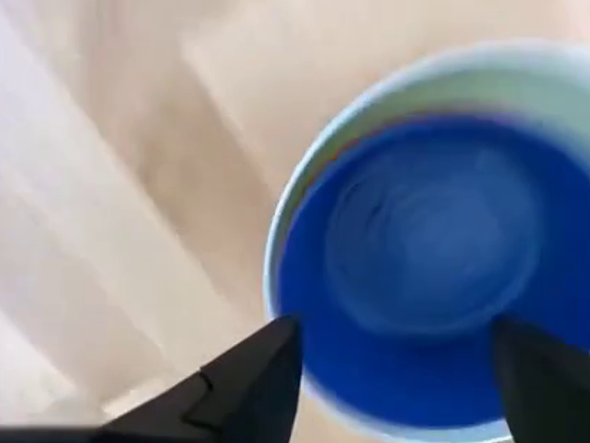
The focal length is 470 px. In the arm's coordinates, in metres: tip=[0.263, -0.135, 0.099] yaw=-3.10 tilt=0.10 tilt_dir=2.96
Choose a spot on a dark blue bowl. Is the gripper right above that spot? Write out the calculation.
Dark blue bowl: pixel (453, 265)
Where the gripper would land: (360, 214)
Offset right in the picture ≈ 0.044 m
Offset up in the picture ≈ -0.026 m
Picture right, in the arm's axes = (cos(yaw), sin(yaw)) = (cos(-3.10), sin(-3.10)) = (-0.999, -0.042)
Picture up, in the arm's axes = (-sin(yaw), cos(yaw)) = (0.042, -0.999)
Move = offset right × picture right + offset up × picture up = 0.044 × (-0.999, -0.042) + (-0.026) × (0.042, -0.999) = (-0.045, 0.024) m
New position = tip + move = (0.263, -0.135) + (-0.045, 0.024) = (0.218, -0.111) m
Distance to move = √((-0.045)² + 0.024²) = 0.051 m
Lined up (within 0.02 m)? 0.051 ≥ 0.02, so no
